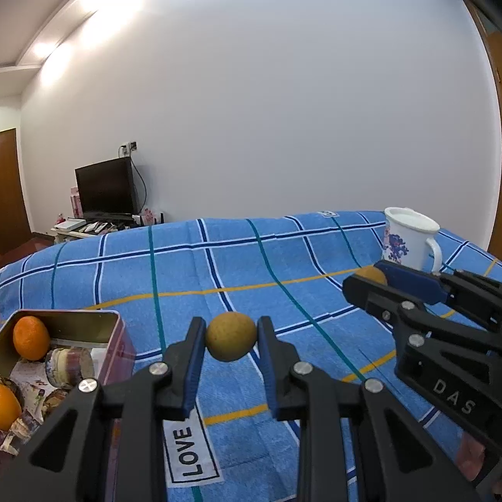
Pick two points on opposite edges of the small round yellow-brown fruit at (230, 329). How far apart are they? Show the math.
Physical span ≈ 2.5 cm
Edge pixels: (230, 312), (230, 361)
Apparent span = 361 - 312 = 49 px
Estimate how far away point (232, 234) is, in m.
0.35
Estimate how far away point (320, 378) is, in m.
0.07
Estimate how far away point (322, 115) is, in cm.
99.0
